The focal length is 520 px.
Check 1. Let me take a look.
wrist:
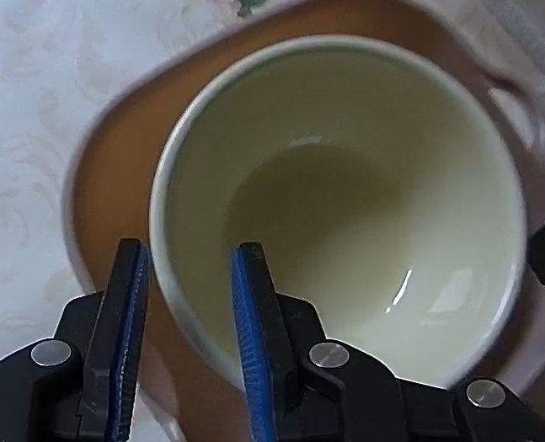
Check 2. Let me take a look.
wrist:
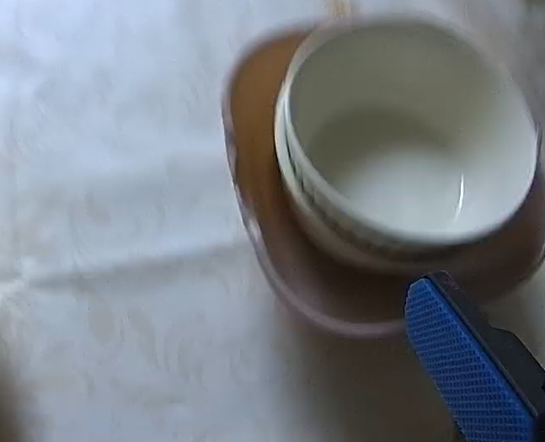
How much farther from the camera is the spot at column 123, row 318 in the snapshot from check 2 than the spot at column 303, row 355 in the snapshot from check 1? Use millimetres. 132
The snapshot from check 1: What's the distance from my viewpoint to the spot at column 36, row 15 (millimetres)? 187
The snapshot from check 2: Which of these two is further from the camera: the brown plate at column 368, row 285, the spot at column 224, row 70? spot at column 224, row 70
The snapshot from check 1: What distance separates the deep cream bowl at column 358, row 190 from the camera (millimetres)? 146
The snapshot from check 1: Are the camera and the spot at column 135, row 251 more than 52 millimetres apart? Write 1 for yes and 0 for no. 1
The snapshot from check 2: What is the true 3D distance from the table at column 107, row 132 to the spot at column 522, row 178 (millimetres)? 189
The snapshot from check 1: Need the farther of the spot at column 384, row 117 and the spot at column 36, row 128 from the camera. spot at column 36, row 128
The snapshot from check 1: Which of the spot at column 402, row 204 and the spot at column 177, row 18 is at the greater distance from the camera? spot at column 177, row 18
